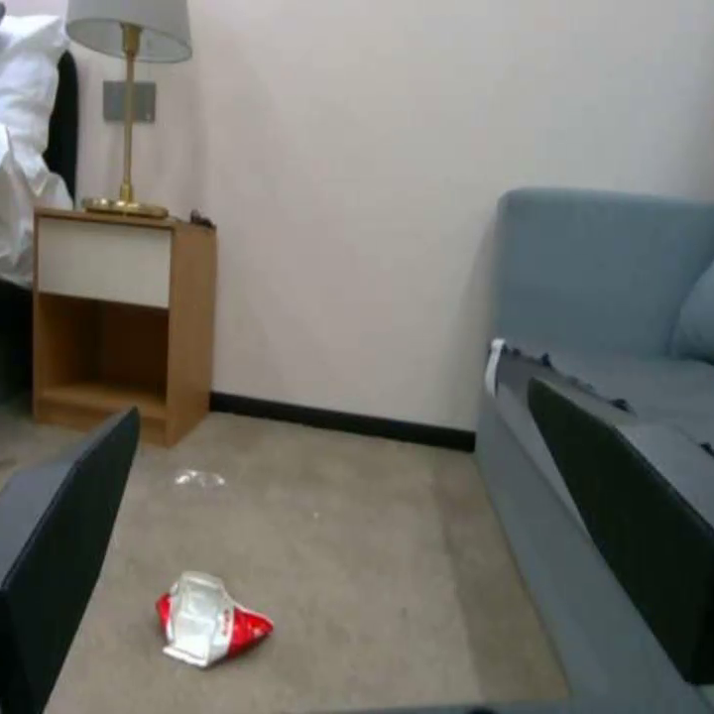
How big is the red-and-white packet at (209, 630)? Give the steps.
Actual size ≈ 11.9 cm
Edge pixels: (164, 594), (238, 653)
Apparent size = √((238 - 164)² + (653 - 594)²) = 95 px
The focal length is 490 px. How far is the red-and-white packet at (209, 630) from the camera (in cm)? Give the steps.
Distance from the camera = focal length · actual size / apparent size = 490 · 11.9 / 95 = 61.4 cm
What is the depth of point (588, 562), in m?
0.557
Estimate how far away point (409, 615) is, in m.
0.751
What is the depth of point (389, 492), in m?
1.139
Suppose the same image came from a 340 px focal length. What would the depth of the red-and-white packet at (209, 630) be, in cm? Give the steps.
Distance from the camera = focal length · actual size / apparent size = 340 · 11.9 / 95 = 42.6 cm
